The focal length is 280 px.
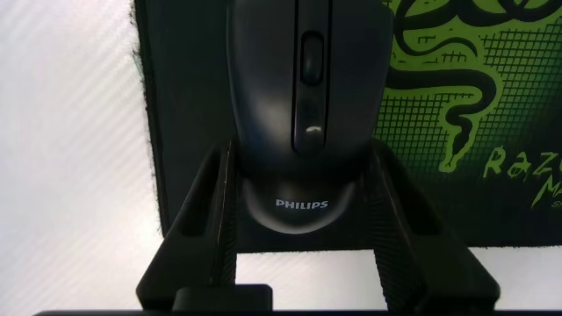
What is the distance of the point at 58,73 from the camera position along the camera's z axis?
0.413ft

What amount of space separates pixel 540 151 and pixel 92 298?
280 millimetres

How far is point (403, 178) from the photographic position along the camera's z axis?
9.6 cm

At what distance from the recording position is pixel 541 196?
0.561 feet

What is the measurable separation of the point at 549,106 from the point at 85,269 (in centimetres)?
27.5

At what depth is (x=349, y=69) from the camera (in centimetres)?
9.2

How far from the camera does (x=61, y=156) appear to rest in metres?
0.140

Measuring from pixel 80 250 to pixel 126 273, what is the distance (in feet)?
0.095

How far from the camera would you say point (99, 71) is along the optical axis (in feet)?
0.417

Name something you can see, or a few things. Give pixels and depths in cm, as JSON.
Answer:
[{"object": "glossy black mouse", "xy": [302, 104], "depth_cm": 9.3}]

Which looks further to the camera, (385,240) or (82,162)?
(82,162)

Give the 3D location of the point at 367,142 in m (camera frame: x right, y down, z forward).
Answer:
(0.034, -0.005, 0.105)

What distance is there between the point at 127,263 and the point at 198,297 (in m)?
0.132

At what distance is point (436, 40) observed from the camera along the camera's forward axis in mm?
133

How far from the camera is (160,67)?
0.420 feet

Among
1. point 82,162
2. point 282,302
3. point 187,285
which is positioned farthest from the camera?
point 282,302

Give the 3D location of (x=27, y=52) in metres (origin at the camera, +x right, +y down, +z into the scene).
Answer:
(-0.108, -0.046, 0.122)

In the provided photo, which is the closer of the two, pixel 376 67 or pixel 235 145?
pixel 376 67
